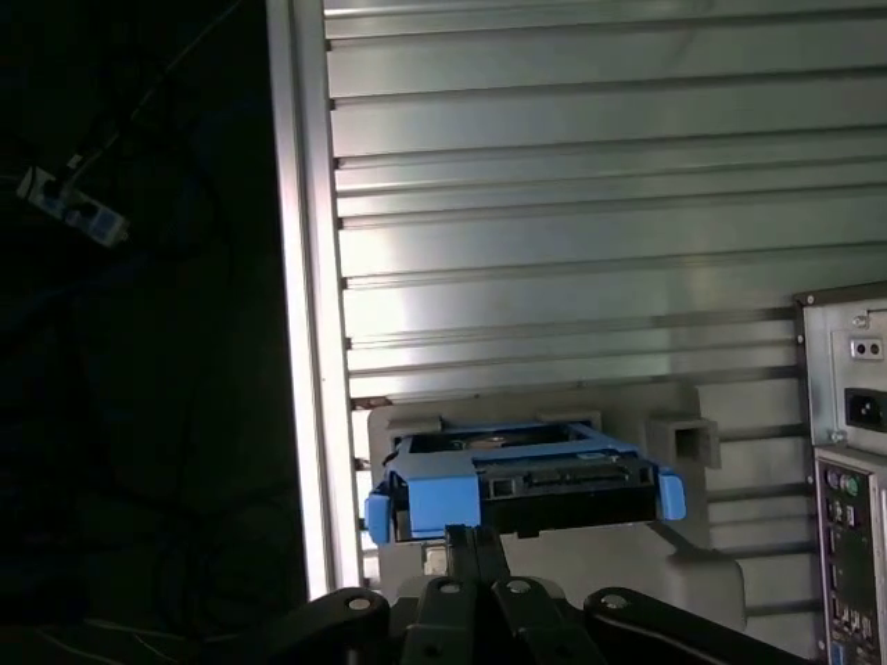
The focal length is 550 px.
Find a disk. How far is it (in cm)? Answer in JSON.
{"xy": [555, 485], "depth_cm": 20.9}
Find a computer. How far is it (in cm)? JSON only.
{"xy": [847, 401], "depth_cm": 34.0}
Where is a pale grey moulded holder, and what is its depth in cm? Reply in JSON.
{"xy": [681, 445], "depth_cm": 34.9}
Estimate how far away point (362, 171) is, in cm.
36.5
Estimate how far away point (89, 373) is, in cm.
118.4
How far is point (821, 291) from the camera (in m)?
0.34
